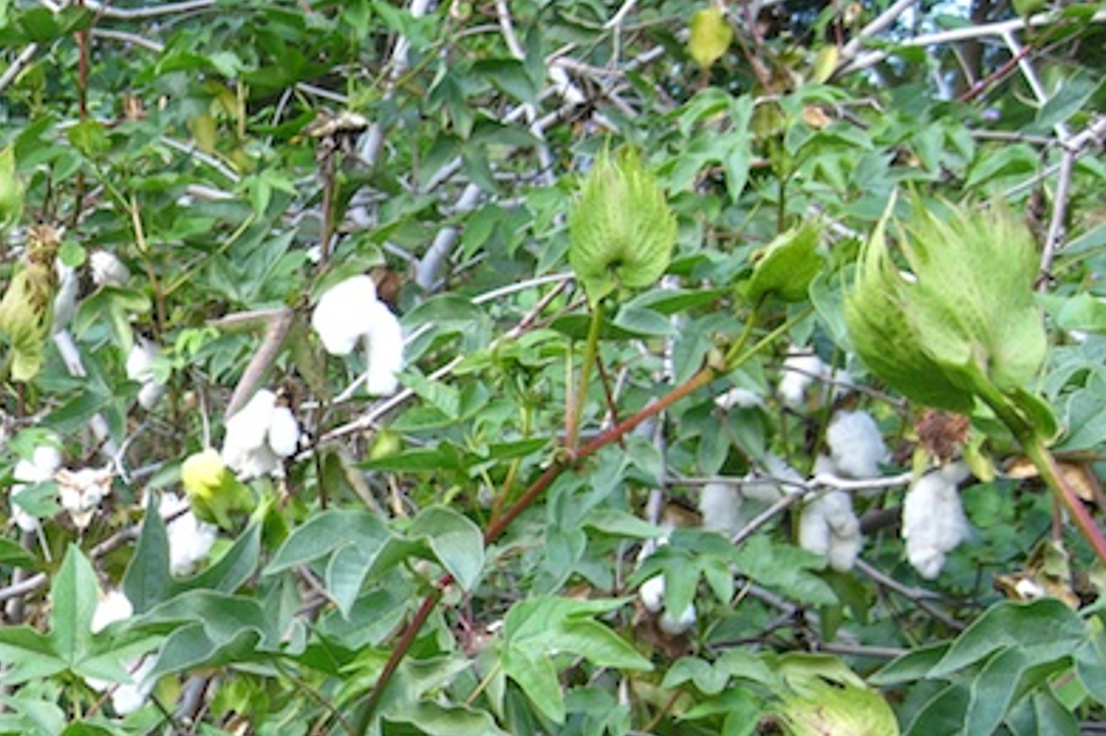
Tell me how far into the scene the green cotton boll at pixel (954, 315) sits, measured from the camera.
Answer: Around 0.869 m.
